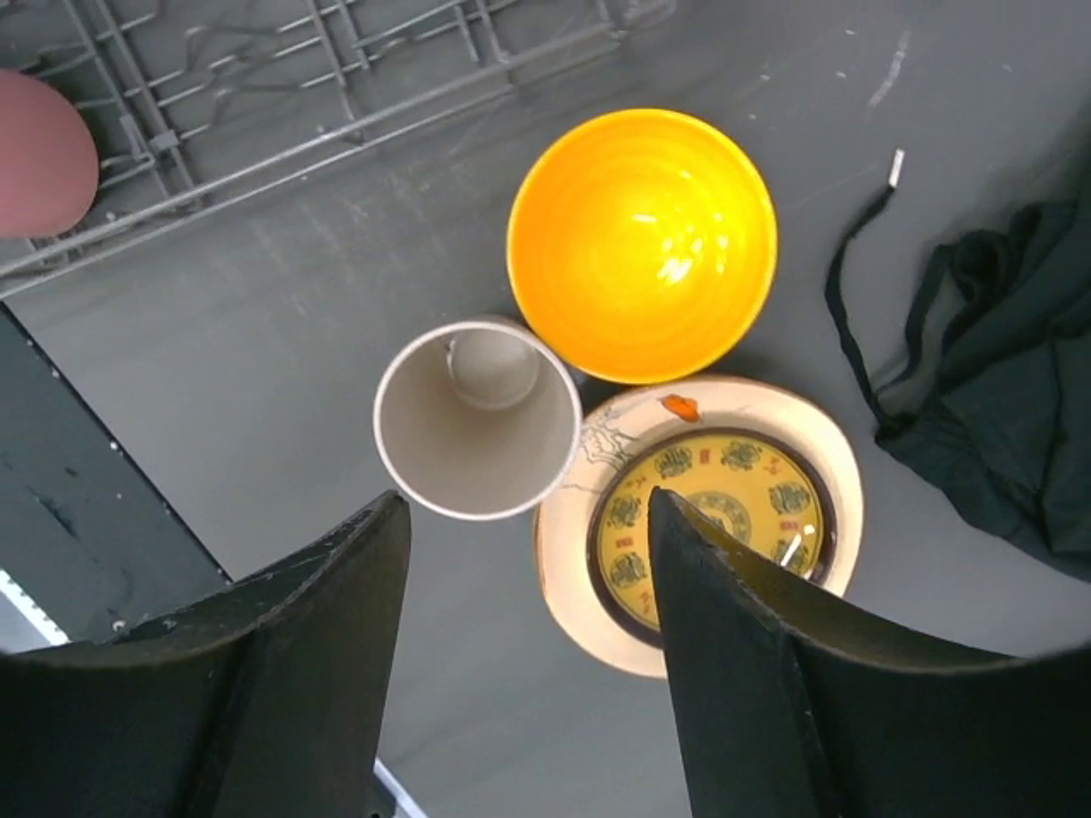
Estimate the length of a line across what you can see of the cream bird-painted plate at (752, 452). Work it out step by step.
Real size ≈ 19.8 cm
Opposite edges: (540, 581), (847, 441)
Size in pixels = √((847 − 540)² + (581 − 441)²) = 337 px
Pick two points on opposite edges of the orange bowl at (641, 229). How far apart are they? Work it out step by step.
Real size ≈ 12.6 cm
Opposite edges: (548, 150), (737, 340)
Size in pixels = √((737 − 548)² + (340 − 150)²) = 268 px
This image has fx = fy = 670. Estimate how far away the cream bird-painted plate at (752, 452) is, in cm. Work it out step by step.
Distance from the camera = focal length × real size ÷ size in pixels = 670 × 19.8 ÷ 337 = 39.4 cm
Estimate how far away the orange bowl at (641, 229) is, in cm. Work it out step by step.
Distance from the camera = focal length × real size ÷ size in pixels = 670 × 12.6 ÷ 268 = 31.5 cm
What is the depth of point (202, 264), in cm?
38.3
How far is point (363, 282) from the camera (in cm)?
38.9
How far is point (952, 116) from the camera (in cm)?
37.2
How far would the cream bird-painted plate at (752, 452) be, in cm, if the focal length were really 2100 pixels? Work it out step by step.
Distance from the camera = focal length × real size ÷ size in pixels = 2100 × 19.8 ÷ 337 = 123.4 cm
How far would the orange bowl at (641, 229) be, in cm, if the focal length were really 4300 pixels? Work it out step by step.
Distance from the camera = focal length × real size ÷ size in pixels = 4300 × 12.6 ÷ 268 = 202.2 cm
